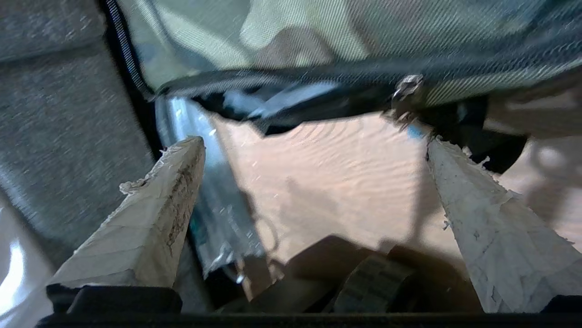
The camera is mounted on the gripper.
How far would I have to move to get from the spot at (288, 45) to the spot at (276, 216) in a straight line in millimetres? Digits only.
431
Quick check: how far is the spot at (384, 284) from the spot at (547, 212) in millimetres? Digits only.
160
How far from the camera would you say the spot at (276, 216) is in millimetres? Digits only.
549
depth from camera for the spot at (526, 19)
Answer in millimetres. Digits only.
85
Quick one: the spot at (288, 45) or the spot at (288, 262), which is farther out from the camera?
spot at (288, 262)
